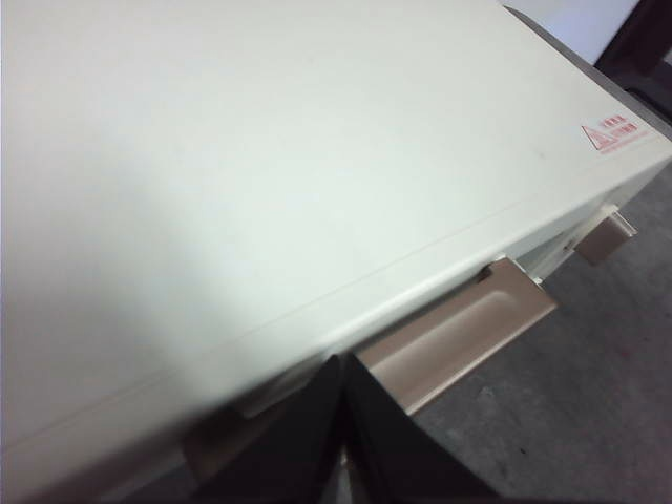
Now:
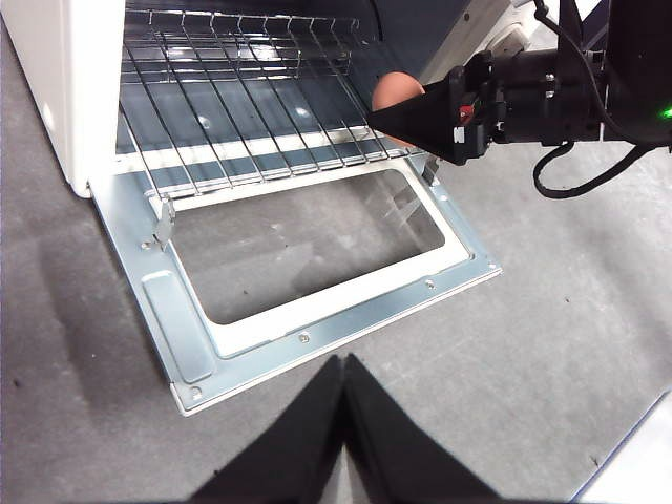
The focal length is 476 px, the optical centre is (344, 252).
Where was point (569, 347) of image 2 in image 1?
out of view
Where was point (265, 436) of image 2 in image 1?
on the gripper
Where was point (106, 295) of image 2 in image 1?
out of view
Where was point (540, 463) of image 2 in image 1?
out of view
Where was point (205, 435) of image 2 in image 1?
out of view
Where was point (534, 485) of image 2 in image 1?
out of view
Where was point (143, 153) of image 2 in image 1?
out of view
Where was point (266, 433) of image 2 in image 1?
on the gripper
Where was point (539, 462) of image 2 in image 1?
out of view
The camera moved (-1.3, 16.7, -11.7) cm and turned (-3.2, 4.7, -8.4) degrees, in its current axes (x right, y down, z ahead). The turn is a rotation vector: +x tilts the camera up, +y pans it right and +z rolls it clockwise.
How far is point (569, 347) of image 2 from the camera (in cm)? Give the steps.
In image 1: out of view, so can't triangulate
Estimated depth ~ 47.7 cm
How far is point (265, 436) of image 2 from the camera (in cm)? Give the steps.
In image 1: it moves with the camera, so can't triangulate
Estimated depth ~ 8.4 cm
